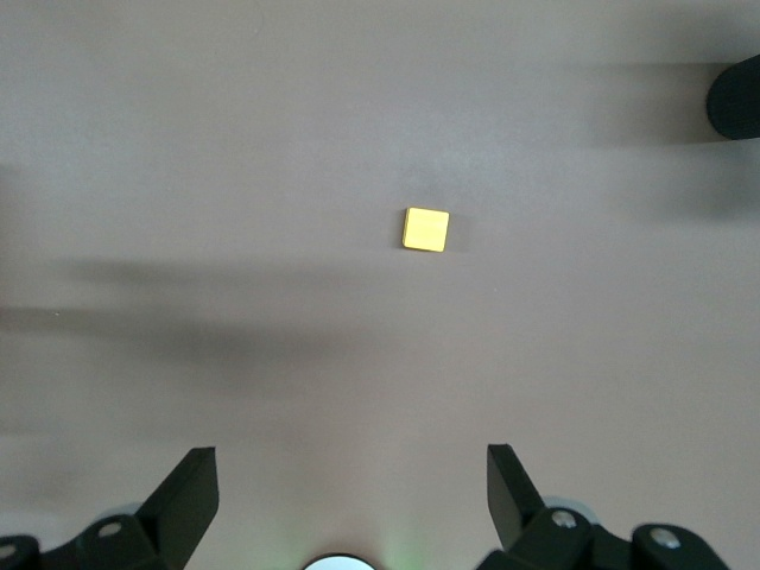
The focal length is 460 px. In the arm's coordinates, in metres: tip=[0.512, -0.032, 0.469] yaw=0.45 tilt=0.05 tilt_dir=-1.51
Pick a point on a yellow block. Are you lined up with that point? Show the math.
Yellow block: at (425, 226)
Going straight down, the gripper lands at: (378, 273)
Gap right in the image ≈ 0.060 m
Gap up in the image ≈ 0.064 m
Image right, in the arm's axes = (cos(yaw), sin(yaw)) = (cos(0.45), sin(0.45)) = (0.900, 0.435)
Image up, in the arm's axes = (-sin(yaw), cos(yaw)) = (-0.435, 0.900)
Move = gap right × image right + gap up × image up = 0.060 × (0.900, 0.435) + 0.064 × (-0.435, 0.900) = (0.026, 0.084) m
Target = tip + move = (0.512, -0.032) + (0.026, 0.084) = (0.538, 0.052) m
Distance to move = √(0.026² + 0.084²) = 0.088 m
Lined up (within 0.02 m)? 0.088 ≥ 0.02, so no
